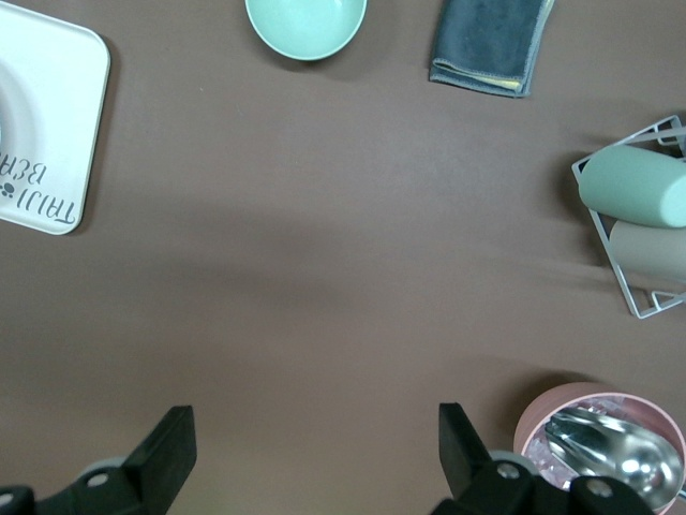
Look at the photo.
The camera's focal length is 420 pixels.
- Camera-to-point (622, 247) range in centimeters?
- approximately 47.9 cm
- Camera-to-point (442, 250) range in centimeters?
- approximately 54.8 cm
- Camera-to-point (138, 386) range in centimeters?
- approximately 59.9 cm
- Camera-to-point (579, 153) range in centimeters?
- approximately 51.9 cm
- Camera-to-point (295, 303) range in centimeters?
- approximately 56.8 cm
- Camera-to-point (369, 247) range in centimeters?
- approximately 55.1 cm
